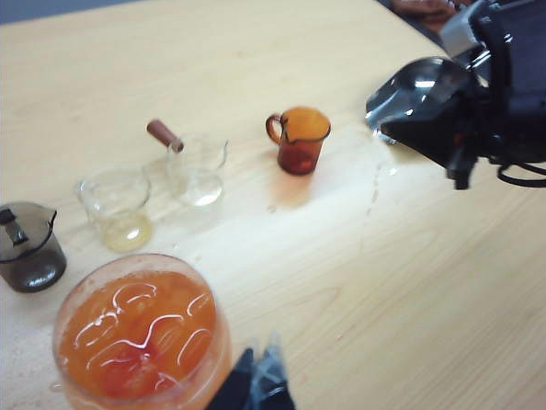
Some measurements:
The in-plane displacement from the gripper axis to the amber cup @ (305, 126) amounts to 1cm right and 8cm down.
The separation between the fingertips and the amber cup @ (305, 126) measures 41cm.
